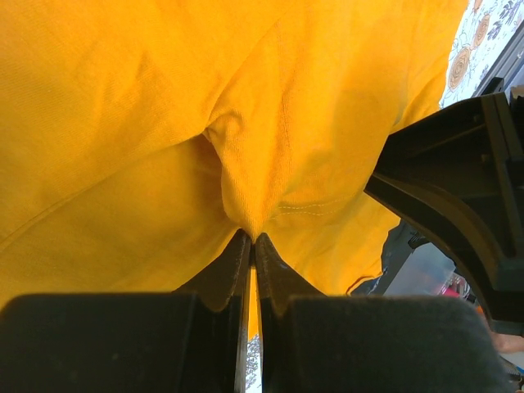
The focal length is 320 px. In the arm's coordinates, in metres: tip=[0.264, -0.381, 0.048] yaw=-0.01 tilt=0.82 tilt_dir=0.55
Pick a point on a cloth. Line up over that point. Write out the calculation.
Cloth: at (166, 126)
Where the gripper would land: (221, 217)
Error right in the picture ≈ -0.031 m
Error up in the picture ≈ 0.056 m
Picture right, in the arm's axes = (cos(yaw), sin(yaw)) = (cos(-0.01), sin(-0.01)) = (1.000, -0.010)
Picture up, in the arm's axes = (-sin(yaw), cos(yaw)) = (0.010, 1.000)
Move = error right × picture right + error up × picture up = -0.031 × (1.000, -0.010) + 0.056 × (0.010, 1.000) = (-0.030, 0.056) m
Target = tip + move = (0.264, -0.381) + (-0.030, 0.056) = (0.234, -0.325) m
Distance to move = √((-0.030)² + 0.056²) = 0.064 m
Lined up already (within 0.02 m)? 0.064 ≥ 0.02, so no
